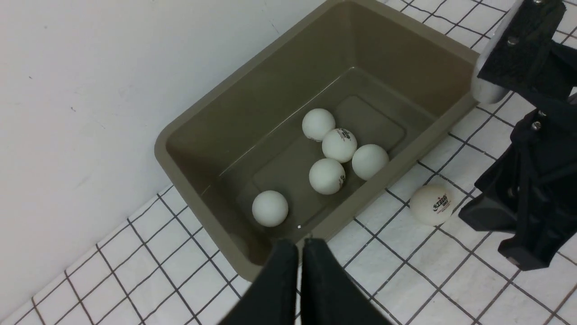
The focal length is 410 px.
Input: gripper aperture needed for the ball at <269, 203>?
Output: 3.9 centimeters.
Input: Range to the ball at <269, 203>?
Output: 43.3 centimeters.
